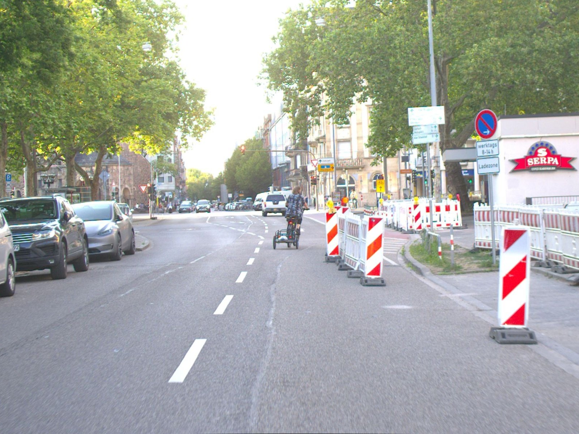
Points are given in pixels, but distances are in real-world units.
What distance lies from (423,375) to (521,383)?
85cm

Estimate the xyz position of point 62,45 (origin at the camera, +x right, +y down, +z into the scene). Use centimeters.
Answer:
(-569, -428, 3106)

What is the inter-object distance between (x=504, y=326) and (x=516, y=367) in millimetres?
3634

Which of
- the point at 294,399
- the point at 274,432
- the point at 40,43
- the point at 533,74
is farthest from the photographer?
the point at 533,74

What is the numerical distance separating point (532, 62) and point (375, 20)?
769 centimetres

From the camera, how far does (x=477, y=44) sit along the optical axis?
65556 mm

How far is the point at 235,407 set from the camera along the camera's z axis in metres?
8.84

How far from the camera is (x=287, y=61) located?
68659 mm

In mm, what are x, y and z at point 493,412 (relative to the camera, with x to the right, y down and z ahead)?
(1442, 1375, 8776)

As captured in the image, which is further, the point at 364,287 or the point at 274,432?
the point at 364,287

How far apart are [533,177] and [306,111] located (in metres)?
24.0

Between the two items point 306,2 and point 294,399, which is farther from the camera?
point 306,2

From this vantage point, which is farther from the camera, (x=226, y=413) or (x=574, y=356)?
(x=574, y=356)

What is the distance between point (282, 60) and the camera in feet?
224

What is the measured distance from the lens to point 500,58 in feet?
184

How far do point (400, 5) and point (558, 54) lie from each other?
12.1 m

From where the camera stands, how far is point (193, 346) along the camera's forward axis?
12459mm

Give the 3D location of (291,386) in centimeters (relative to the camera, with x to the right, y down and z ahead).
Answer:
(2, 135, 995)

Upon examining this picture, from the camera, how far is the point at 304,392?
956 cm

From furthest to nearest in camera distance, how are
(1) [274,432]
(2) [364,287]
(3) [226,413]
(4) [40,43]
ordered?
(4) [40,43], (2) [364,287], (3) [226,413], (1) [274,432]

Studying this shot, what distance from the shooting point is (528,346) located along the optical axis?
1259 cm

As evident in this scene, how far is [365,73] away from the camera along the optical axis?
66.5 meters

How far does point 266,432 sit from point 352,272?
1679 centimetres
